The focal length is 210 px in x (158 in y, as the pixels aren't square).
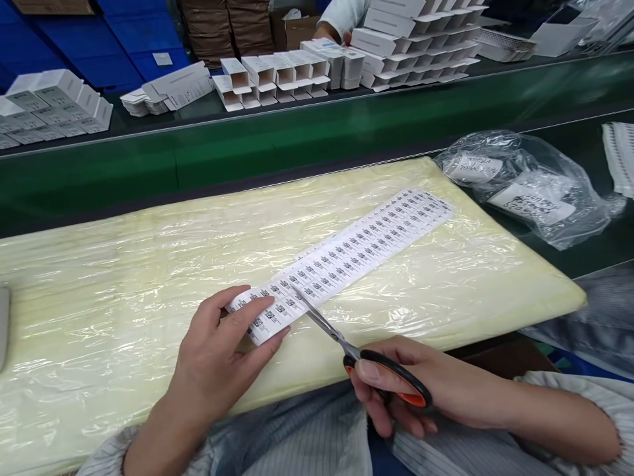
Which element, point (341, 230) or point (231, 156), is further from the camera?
point (231, 156)

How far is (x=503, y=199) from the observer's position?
1.187 feet

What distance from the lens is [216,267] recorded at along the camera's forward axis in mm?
269

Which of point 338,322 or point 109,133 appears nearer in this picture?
point 338,322

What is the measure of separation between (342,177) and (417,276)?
0.24m

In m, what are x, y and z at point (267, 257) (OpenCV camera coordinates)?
(-0.070, 0.036, 0.281)

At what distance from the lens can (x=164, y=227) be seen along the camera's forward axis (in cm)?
28.6

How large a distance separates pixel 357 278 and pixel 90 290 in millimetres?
349

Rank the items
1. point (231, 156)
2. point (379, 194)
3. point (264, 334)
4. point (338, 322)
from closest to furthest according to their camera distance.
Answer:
point (264, 334) < point (338, 322) < point (379, 194) < point (231, 156)

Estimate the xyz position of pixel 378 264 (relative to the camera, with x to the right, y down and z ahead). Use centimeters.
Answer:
(7.9, 4.6, 28.3)

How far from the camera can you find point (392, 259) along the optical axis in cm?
29.8

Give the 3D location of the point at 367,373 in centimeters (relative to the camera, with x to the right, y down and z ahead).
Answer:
(3.6, 13.1, 15.9)

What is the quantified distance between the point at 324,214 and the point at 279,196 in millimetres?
87

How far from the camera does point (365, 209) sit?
13.19 inches

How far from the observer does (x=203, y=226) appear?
296mm

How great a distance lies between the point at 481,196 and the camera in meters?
0.39

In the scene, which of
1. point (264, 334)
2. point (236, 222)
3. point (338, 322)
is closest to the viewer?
point (264, 334)

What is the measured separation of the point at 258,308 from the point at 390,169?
0.37 m

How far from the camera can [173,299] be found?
0.796 feet

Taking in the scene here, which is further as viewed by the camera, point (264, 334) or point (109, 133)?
point (109, 133)

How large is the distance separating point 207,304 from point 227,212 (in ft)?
0.63

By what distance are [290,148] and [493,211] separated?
421 mm

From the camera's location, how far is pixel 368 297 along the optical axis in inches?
10.34
